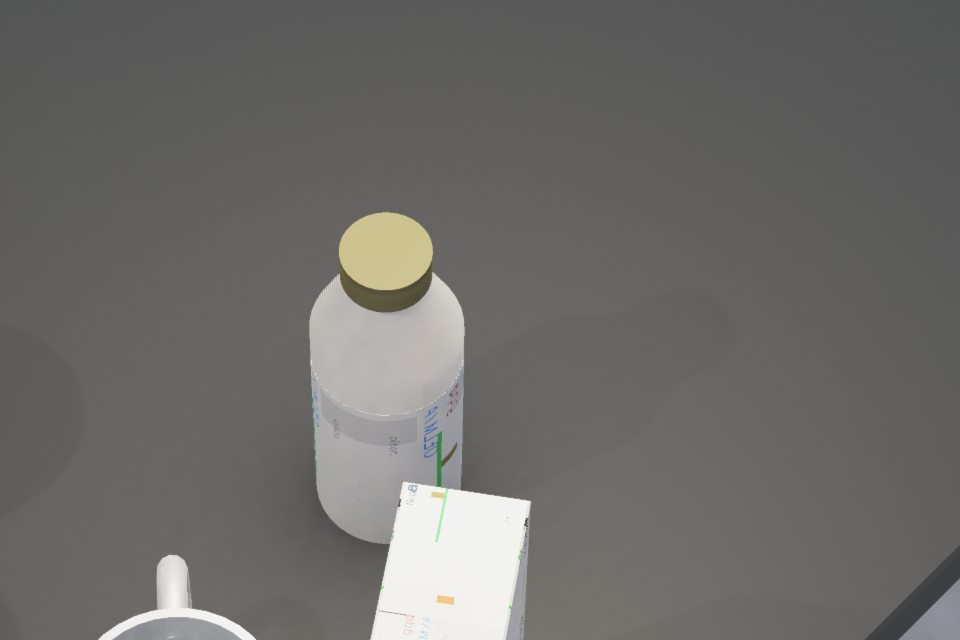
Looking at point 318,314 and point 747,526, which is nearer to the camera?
point 318,314

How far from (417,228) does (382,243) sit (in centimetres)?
1.3

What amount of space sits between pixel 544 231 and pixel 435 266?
4.3 centimetres

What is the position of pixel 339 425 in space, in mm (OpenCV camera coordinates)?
(-47, 35, 1160)

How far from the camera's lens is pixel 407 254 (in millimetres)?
1109

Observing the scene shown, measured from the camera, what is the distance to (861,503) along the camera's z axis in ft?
4.030

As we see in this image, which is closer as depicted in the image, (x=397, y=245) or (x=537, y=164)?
(x=397, y=245)

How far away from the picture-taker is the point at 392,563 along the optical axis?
103.7 cm

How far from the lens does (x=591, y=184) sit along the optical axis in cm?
130.2

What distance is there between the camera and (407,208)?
129.5 cm

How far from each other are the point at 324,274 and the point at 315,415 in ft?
0.366

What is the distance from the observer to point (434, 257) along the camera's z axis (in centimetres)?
128.3

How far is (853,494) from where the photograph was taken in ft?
4.037

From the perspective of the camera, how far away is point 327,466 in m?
1.192

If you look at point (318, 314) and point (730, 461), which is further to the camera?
point (730, 461)

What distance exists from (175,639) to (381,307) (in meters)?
0.125

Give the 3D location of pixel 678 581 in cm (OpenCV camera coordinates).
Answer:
(6.9, 9.1, 121.0)
